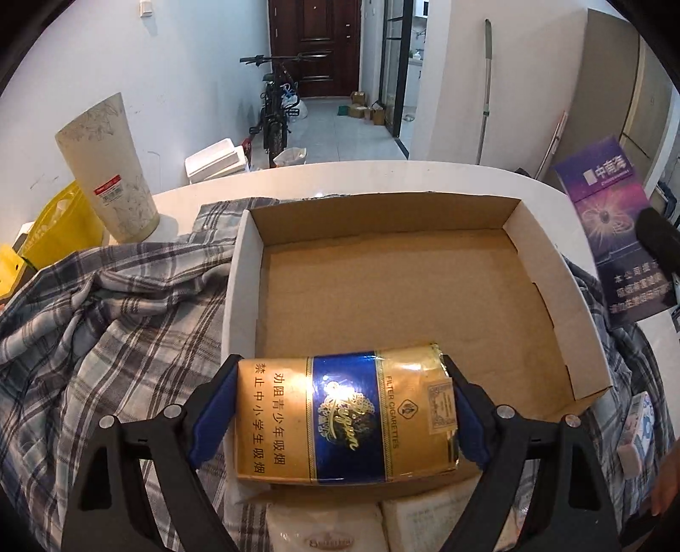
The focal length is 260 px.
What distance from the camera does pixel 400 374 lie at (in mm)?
91

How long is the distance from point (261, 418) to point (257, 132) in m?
2.401

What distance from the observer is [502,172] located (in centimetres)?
34.2

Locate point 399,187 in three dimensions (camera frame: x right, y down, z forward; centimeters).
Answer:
(7.0, -11.6, 28.6)

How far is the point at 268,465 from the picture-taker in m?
0.076

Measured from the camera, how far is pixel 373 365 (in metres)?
0.094

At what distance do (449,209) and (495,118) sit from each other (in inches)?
54.87

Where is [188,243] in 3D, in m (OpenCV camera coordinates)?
(-0.128, -0.036, 0.194)

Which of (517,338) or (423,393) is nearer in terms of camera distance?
(423,393)

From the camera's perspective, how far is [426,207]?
0.195 m

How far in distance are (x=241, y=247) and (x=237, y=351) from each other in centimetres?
6.5

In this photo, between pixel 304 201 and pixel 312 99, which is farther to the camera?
pixel 312 99

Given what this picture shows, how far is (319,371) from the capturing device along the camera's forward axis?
0.314ft

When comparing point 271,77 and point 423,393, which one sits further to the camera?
point 271,77

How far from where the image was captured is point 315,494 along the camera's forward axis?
0.351ft

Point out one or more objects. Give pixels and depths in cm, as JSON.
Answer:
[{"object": "gold-and-blue soft cigarette pack", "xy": [346, 414], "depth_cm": 8.5}, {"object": "open brown cardboard box", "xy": [382, 289], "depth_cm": 18.5}]

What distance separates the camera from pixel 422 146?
4.319 feet

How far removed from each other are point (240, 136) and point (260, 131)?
350mm
